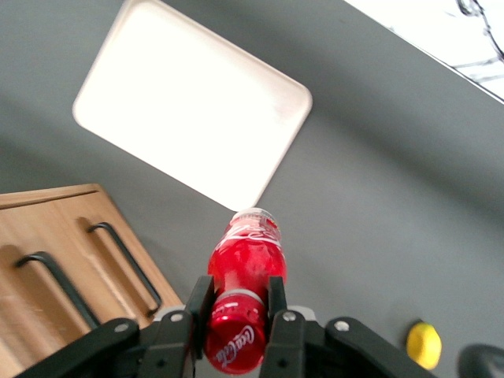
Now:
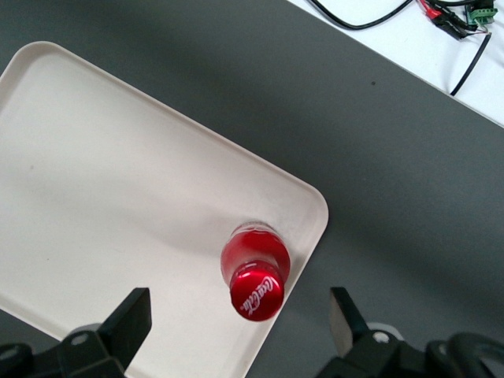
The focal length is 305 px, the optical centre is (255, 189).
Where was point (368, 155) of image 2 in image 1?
[337, 69]
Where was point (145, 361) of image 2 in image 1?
[203, 186]
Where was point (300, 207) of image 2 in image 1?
[294, 99]
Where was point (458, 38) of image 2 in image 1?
out of view
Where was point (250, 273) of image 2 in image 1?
moved
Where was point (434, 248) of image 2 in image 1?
[374, 127]
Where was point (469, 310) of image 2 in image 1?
[393, 165]
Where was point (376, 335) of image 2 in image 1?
on the gripper
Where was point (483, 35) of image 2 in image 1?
out of view
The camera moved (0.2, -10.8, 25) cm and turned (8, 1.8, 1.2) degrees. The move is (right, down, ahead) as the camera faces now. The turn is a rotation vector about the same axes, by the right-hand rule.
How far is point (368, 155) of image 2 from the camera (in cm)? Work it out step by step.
Same point in image 1: (337, 69)
Lens distortion: small
With the camera's turn undone = (337, 69) rotated by (-8, -1.8, -1.2) degrees = (322, 115)
Shift in x = 322 - 368 = -46 px
Pixels from centre = 322 - 255 = 67 px
Depth = (focal length * move right - pixels from centre * move ahead) / shift = (305 * 0.2 - 67 * 25) / (-46) = (61 - 1675) / (-46) = -1614 / (-46) = 35.1 cm
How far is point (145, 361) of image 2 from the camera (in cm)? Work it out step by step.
Same point in image 1: (203, 186)
Lens distortion: small
With the camera's turn undone = (203, 186) rotated by (-8, -1.8, -1.2) degrees = (193, 230)
Shift in y = 230 - 361 = -131 px
Pixels from centre = 230 - 189 = 41 px
Depth = (focal length * move down - pixels from centre * move ahead) / shift = (305 * (-10.8) - 41 * 25) / (-131) = (-3294 - 1025) / (-131) = -4319 / (-131) = 33.0 cm
